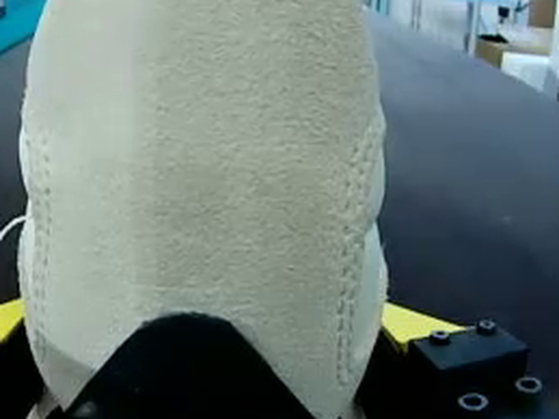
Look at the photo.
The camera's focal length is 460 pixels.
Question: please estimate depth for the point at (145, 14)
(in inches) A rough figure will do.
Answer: 2 inches.

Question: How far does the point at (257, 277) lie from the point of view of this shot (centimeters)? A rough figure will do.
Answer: 7 centimeters.

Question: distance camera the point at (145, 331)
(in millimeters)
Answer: 63 millimeters.

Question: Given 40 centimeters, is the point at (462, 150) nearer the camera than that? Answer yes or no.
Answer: Yes.

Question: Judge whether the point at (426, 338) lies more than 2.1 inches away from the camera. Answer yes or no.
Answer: Yes.

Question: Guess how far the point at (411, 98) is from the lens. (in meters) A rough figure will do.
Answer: 0.39 meters.

